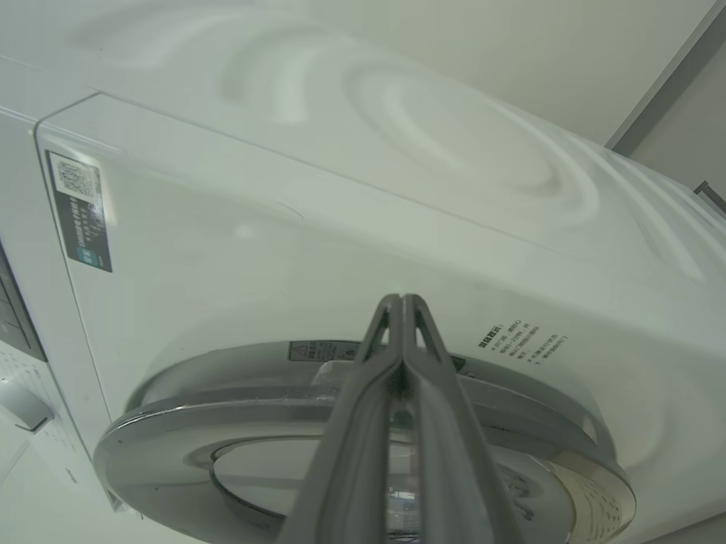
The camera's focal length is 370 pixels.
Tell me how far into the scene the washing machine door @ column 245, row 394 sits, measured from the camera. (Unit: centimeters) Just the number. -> 18.9
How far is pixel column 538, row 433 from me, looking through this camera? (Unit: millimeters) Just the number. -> 183
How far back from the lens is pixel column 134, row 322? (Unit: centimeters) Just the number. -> 20.5
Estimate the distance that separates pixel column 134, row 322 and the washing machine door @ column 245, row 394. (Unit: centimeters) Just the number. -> 7.4
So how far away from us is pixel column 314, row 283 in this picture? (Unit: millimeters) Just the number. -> 175
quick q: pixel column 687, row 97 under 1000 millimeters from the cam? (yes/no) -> Yes
